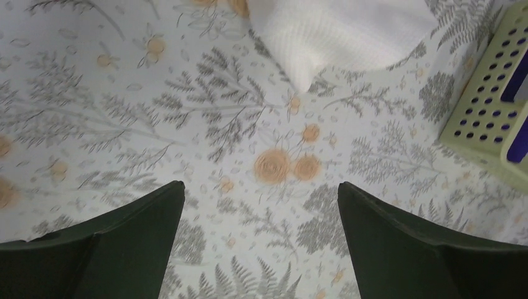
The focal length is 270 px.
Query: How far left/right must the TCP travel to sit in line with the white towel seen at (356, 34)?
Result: That's 7.3 cm to the right.
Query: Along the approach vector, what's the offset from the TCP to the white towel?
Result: Roughly 12.1 cm.
